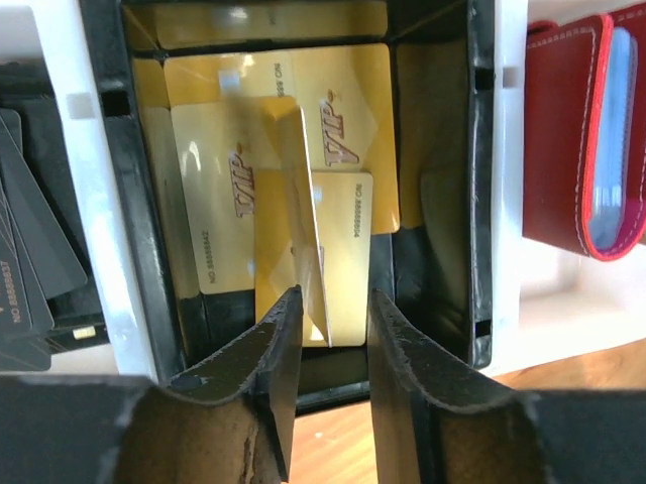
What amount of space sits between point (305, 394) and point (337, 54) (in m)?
0.15

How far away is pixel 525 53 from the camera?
138 millimetres

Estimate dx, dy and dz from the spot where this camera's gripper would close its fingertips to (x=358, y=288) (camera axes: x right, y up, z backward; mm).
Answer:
(13, -4, -63)

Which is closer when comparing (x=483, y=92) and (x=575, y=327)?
(x=483, y=92)

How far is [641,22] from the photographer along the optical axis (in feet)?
0.40

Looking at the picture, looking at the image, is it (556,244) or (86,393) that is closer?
(86,393)

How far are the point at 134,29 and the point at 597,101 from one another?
0.442ft

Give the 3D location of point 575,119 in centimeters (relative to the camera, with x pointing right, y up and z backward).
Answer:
(7.4, 3.6, -12.4)

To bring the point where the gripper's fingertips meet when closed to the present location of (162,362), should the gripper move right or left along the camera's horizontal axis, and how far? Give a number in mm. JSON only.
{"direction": "left", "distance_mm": 55}

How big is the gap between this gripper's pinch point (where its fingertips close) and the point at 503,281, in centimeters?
6.2

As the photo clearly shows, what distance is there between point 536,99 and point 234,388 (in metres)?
0.13

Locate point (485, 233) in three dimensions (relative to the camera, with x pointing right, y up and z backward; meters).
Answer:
(0.057, 0.003, -0.152)

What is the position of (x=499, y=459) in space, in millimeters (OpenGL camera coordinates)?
(16, -20, -39)

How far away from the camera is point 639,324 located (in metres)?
0.22

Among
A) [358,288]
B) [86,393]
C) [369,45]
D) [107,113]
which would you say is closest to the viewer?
[86,393]

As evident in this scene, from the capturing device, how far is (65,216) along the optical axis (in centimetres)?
17.4

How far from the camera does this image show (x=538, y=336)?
21.8cm

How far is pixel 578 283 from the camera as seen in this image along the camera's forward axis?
255mm

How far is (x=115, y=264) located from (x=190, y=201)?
72mm

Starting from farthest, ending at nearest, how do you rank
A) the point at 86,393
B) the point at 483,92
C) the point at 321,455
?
1. the point at 321,455
2. the point at 483,92
3. the point at 86,393

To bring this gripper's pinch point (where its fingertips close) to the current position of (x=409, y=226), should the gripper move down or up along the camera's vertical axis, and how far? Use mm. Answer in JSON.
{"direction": "up", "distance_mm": 26}

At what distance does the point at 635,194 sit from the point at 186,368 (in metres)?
0.15

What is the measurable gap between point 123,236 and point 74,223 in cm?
6.2

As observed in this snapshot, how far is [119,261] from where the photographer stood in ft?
0.42

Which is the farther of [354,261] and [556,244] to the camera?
[354,261]

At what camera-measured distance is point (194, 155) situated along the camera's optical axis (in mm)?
192

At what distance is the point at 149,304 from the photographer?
13.4 cm
